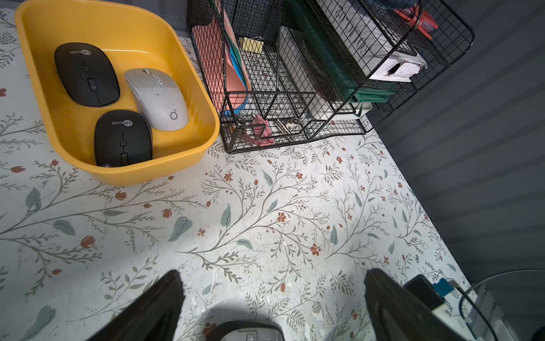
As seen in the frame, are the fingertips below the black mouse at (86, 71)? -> Yes
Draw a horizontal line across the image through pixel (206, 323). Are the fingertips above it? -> Yes
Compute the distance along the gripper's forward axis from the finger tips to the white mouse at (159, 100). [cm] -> Around 21.5 cm
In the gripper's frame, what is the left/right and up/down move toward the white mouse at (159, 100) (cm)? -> 15.5 cm left, then 5.0 cm up
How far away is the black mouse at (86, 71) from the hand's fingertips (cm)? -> Around 32.9 cm
